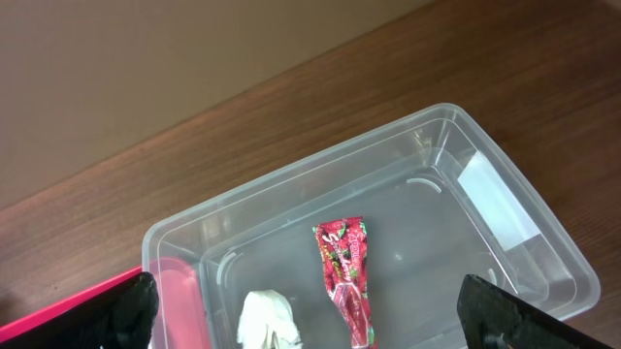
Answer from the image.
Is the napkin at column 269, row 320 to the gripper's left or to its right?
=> left
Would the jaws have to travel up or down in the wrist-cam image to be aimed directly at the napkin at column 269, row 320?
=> down
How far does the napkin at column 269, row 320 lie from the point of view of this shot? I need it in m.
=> about 0.291 m
